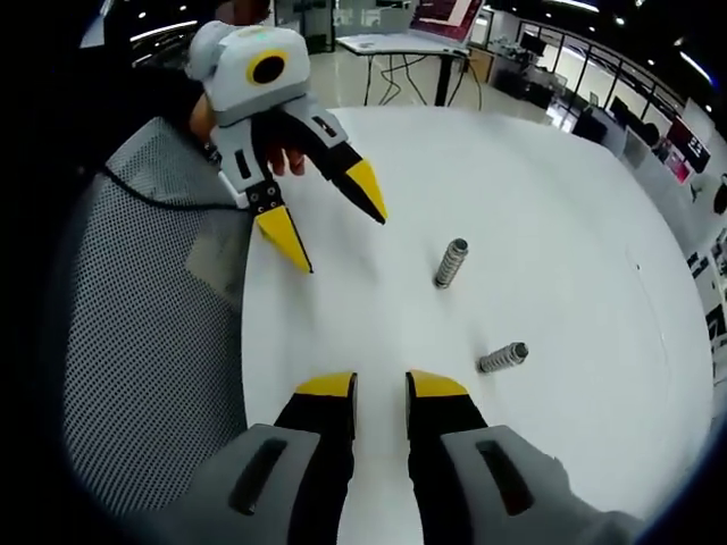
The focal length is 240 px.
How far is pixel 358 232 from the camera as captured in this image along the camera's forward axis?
0.817 ft

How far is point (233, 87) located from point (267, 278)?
0.569ft

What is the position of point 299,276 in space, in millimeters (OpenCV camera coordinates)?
(-69, 6, 221)

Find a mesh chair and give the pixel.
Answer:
(148,340)

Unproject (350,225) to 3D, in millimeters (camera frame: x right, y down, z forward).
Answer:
(-23, -48, 254)

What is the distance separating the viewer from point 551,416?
141 mm

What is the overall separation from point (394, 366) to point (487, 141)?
43.3cm

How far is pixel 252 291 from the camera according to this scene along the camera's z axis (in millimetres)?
213

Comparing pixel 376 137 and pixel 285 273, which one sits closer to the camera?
pixel 285 273

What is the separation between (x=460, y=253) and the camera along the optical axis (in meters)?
0.170

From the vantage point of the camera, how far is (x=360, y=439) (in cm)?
14.5

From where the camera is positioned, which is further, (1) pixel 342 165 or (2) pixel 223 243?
(2) pixel 223 243

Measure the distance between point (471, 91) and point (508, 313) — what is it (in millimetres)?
3965

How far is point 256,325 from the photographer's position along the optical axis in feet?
0.639

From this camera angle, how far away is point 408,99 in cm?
80.6

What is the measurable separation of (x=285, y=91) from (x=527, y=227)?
0.303 meters

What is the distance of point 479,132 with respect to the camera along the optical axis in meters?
0.399

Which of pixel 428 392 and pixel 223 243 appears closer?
pixel 428 392
